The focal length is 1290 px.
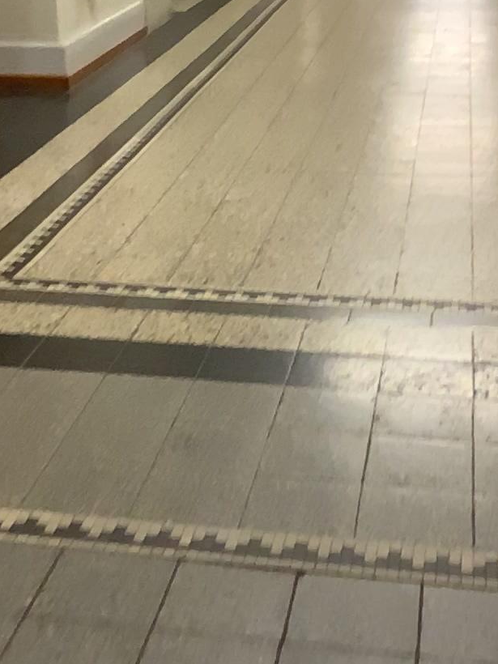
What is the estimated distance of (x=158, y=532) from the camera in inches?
88.4

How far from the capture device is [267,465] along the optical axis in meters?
2.47

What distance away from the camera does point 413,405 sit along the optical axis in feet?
8.94

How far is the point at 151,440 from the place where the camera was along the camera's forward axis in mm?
2561

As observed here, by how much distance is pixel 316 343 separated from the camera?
3031mm

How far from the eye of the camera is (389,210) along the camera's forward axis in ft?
13.1

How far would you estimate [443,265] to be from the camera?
354 cm

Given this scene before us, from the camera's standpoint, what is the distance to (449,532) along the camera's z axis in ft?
7.38

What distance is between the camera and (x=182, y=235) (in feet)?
12.3
